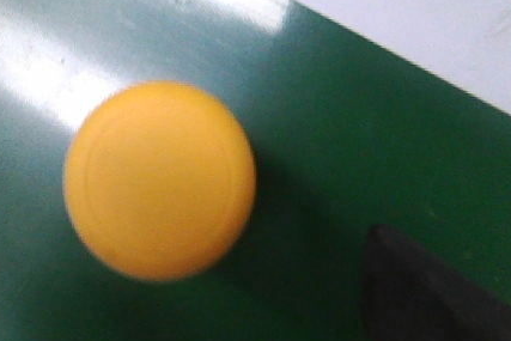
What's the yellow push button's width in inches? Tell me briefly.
1.5 in
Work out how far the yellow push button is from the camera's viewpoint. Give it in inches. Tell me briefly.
4.6 in.
